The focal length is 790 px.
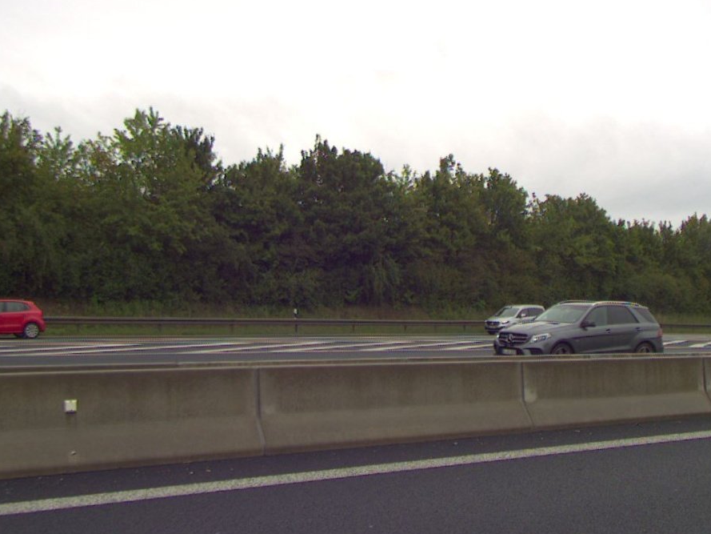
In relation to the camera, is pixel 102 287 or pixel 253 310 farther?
pixel 253 310

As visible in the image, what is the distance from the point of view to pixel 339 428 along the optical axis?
26.1 feet

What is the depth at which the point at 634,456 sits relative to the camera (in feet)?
25.2

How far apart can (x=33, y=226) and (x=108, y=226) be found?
4.78 meters

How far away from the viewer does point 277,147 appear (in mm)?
53100

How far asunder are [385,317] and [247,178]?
11.5 metres

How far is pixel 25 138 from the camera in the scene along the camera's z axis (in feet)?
138

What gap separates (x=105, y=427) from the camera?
6.79m

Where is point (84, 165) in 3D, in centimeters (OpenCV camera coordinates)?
(-1563, -560, 4504)

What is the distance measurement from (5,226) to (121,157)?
839 centimetres

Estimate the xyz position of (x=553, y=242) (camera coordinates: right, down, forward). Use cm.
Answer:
(1665, -198, 6733)

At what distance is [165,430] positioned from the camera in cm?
709

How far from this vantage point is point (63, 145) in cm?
4190

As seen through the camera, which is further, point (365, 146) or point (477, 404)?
point (365, 146)

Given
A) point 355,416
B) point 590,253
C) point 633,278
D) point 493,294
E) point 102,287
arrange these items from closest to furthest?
point 355,416
point 102,287
point 493,294
point 590,253
point 633,278

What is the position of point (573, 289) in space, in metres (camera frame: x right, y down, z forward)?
(18.31, 1.85, 67.34)

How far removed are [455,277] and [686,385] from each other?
4587 cm

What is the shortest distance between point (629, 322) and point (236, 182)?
1201 inches

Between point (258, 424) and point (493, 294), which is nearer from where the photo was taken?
point (258, 424)

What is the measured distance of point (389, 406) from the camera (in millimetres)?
8476

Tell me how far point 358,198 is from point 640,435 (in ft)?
138

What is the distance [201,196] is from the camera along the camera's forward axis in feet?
151

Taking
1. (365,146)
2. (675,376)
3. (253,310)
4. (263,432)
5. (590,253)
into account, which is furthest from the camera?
(590,253)
